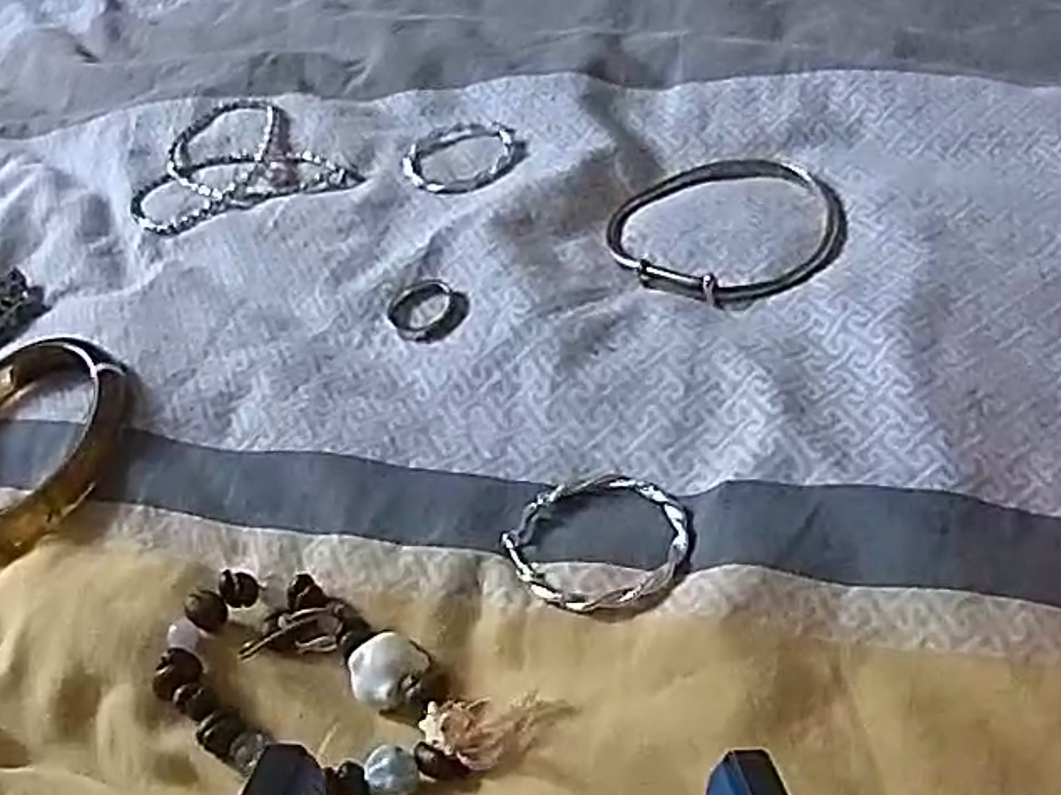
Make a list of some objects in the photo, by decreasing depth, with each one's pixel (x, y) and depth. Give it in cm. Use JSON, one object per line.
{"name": "silver chain bracelet", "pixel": [278, 167], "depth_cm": 36.7}
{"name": "silver ring", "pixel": [428, 309], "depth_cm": 29.8}

